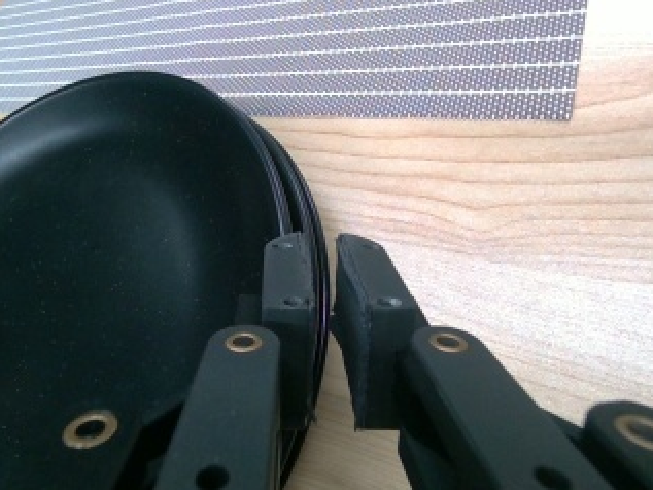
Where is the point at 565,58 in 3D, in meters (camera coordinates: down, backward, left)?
(-0.069, -0.174, -0.088)

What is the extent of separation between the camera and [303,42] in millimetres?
223

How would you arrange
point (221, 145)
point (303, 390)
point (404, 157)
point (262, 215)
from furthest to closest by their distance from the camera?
point (404, 157)
point (221, 145)
point (262, 215)
point (303, 390)

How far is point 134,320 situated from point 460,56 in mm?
167

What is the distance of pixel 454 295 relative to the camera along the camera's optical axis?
0.151 m

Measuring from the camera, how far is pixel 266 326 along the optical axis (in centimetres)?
7.5

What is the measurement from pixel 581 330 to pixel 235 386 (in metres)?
0.115

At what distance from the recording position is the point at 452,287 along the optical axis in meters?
0.152

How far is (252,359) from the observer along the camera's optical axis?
0.065 metres

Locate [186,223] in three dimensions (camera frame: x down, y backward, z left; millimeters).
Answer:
(-8, -163, 53)

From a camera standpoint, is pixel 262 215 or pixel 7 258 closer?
pixel 262 215

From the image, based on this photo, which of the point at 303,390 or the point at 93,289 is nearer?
the point at 303,390

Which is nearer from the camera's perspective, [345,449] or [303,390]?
[303,390]

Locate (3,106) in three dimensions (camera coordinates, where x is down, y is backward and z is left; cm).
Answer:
(-10.0, -29.7, 23.1)

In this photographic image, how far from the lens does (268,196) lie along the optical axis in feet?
0.417

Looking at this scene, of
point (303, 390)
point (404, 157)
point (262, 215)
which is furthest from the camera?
point (404, 157)

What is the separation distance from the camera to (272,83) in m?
0.218

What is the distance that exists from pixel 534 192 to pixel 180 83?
13.2 cm

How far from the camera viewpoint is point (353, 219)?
0.571 feet

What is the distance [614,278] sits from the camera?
0.139 meters

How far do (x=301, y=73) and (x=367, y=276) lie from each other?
15.9 centimetres

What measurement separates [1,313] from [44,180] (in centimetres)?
6.1

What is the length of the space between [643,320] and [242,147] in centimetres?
12.8
